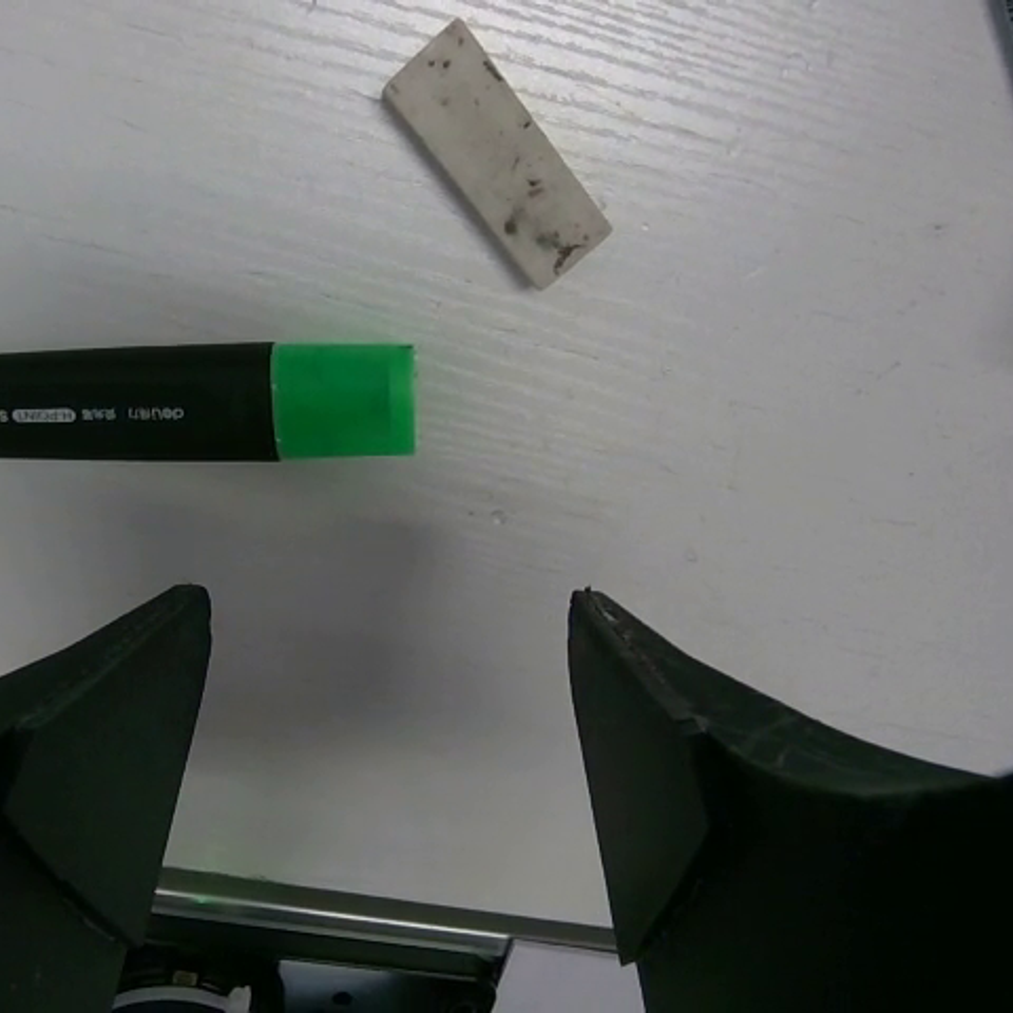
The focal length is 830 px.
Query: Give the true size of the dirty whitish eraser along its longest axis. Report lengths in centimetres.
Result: I'd guess 5.4 centimeters.
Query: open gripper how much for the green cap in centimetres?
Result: Maybe 3.1 centimeters.
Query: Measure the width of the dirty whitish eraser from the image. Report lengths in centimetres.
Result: Somewhere near 2.1 centimeters.
